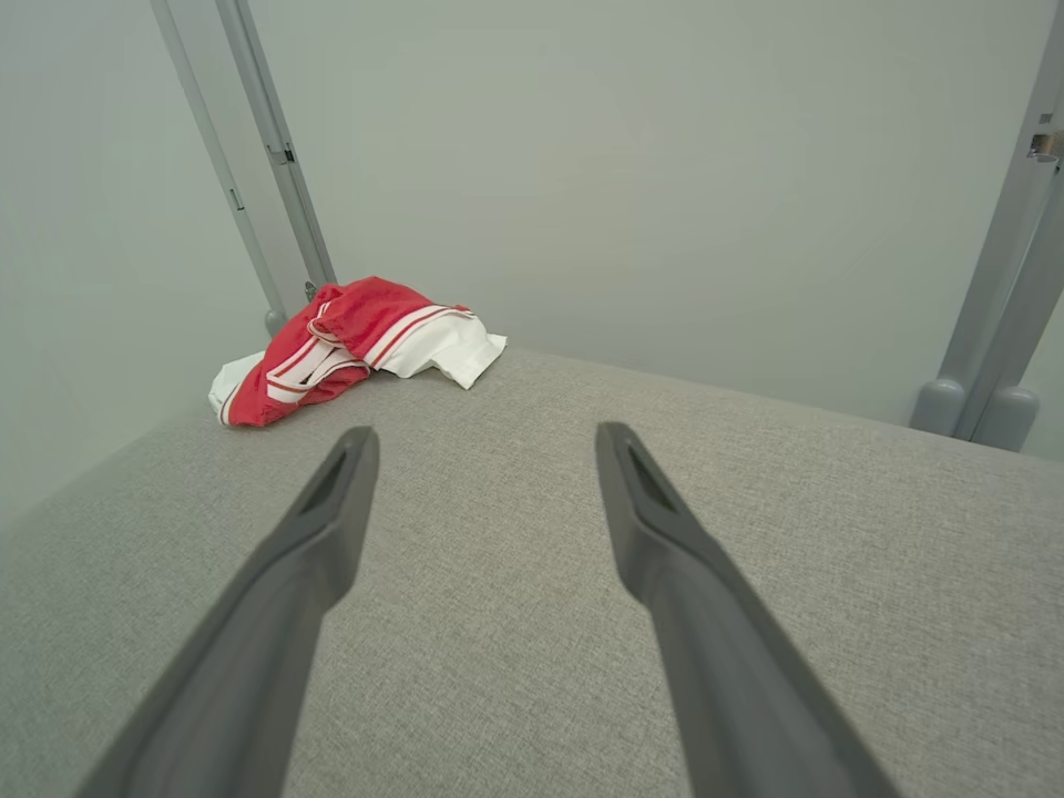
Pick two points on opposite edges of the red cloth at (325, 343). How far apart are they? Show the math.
True size ≈ 19.4 cm
Endpoints: (224, 411), (409, 288)
Size in pixels = √((409 - 224)² + (411 - 288)²) = 222 px
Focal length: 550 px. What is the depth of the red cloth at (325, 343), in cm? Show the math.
Distance = focal length · true size / size in pixels = 550 · 19.4 / 222 = 48.1 cm
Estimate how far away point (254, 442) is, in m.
0.425
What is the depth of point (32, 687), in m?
0.284
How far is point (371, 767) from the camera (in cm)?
21.6
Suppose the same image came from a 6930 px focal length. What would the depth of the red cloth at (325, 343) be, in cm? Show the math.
Distance = focal length · true size / size in pixels = 6930 · 19.4 / 222 = 605.6 cm
